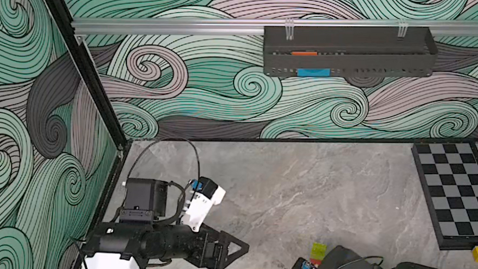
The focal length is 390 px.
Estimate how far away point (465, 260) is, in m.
0.979
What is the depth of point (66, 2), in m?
0.936
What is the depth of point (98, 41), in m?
1.019
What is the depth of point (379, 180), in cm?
113.6
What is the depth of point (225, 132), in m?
1.241
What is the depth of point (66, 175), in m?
0.988
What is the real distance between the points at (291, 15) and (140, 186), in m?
0.592
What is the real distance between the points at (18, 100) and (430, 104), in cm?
104.9
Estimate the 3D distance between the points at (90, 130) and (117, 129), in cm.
10.7
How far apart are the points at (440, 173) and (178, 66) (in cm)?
78.4
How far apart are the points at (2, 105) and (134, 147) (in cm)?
46.0
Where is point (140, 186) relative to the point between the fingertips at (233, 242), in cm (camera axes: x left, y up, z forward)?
11.8, 11.2, -15.7
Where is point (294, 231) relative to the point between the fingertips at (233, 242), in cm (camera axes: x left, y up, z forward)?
-11.9, -1.9, 27.0
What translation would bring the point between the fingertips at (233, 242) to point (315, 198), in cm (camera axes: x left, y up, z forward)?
-18.0, 6.2, 34.8
